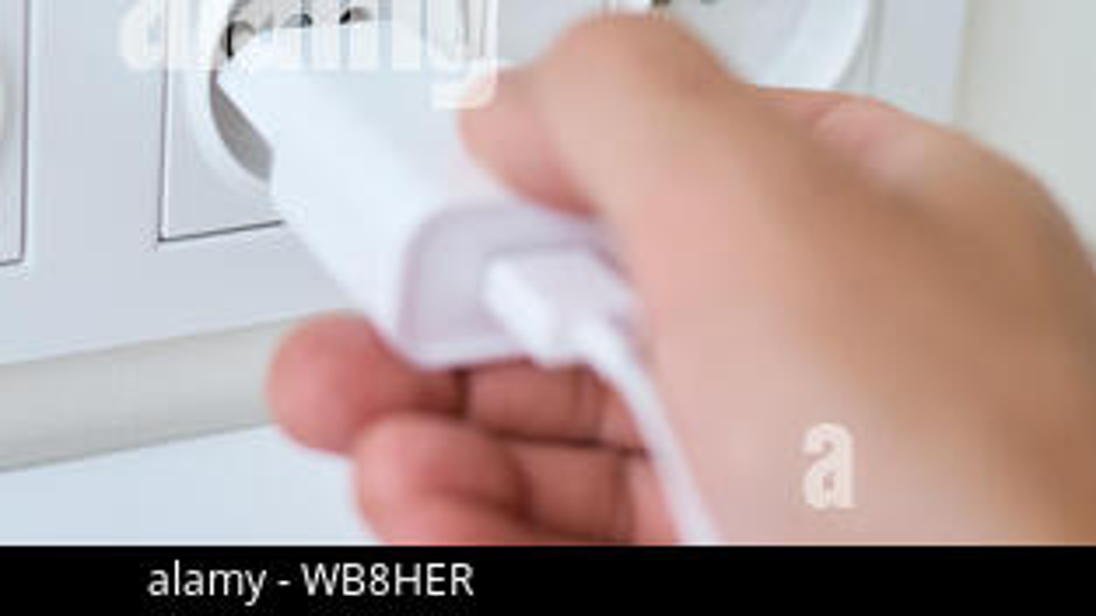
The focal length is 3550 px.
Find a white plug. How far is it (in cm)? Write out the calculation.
Location: (439, 222)
Edge pixels: (250, 43), (712, 526)
Size in pixels = √((712 − 250)² + (526 − 43)²) = 668 px
Real size ≈ 8.0 cm
Distance = focal length × real size ÷ size in pixels = 3550 × 8.0 ÷ 668 = 42.5 cm
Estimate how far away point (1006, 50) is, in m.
0.60
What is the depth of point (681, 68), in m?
0.41
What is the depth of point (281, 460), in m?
0.55
